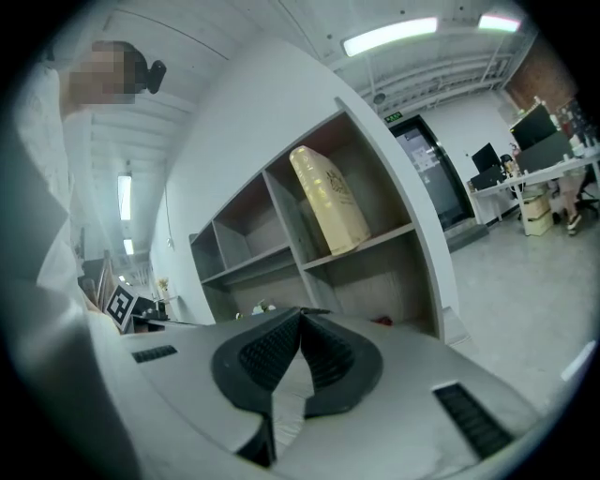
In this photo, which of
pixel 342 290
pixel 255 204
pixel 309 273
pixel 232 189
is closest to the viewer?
pixel 309 273

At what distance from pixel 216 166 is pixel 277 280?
715 mm

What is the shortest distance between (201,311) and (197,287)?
0.261 meters

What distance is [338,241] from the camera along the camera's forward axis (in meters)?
0.244

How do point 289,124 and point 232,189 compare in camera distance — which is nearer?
point 289,124

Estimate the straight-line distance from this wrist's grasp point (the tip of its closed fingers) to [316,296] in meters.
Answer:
0.243

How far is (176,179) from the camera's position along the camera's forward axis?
1.068 m

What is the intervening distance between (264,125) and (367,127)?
0.422 m

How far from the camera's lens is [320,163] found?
279mm

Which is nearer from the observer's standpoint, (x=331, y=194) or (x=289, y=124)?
(x=331, y=194)

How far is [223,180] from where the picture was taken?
0.658 meters

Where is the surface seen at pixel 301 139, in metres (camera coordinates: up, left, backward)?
(0.234, -0.001, -0.299)

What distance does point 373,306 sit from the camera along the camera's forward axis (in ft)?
1.225

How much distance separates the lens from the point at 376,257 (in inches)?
14.35

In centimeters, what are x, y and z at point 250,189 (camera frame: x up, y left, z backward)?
(15.1, 16.1, -42.6)

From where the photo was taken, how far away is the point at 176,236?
112.9 centimetres

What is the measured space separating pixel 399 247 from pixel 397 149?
0.890ft

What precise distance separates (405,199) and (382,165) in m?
0.080

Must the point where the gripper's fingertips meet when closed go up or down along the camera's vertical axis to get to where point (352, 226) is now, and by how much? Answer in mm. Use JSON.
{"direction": "up", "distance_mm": 73}

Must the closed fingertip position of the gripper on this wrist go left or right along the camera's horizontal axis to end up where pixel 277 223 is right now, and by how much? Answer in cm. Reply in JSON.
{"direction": "left", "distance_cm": 7.8}

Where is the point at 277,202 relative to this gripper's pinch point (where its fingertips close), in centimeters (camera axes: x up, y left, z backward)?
(14.1, 5.2, -24.3)

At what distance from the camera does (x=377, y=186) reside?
1.127 ft

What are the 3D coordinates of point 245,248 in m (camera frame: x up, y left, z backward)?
(-0.052, 0.241, -0.584)

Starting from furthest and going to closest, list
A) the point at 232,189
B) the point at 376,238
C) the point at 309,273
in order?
the point at 232,189 → the point at 309,273 → the point at 376,238

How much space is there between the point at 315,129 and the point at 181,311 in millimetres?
2389

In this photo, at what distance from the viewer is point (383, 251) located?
35.4 cm

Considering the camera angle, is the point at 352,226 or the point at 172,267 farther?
the point at 172,267
